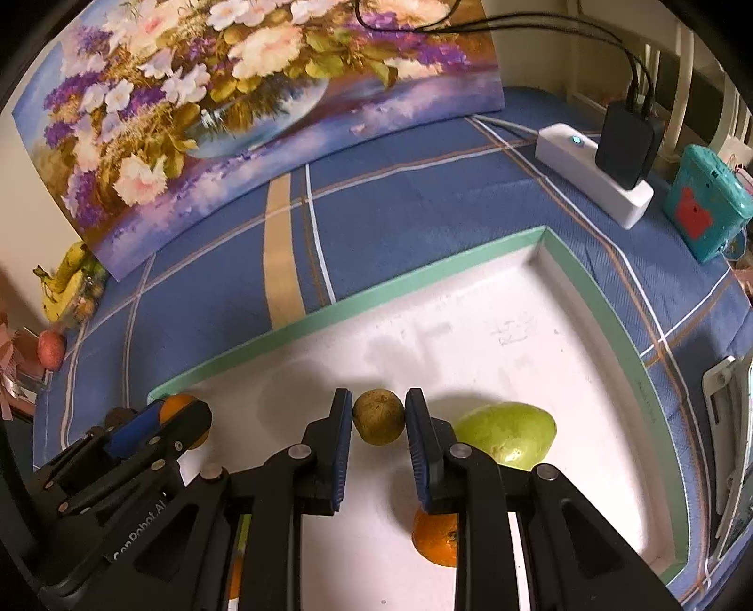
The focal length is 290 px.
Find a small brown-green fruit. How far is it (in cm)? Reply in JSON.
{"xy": [377, 410], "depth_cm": 11.3}
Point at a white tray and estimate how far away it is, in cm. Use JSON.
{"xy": [508, 319], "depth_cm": 15.2}
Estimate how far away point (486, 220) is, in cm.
18.4
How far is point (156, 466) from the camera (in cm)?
8.1
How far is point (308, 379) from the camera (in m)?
0.165
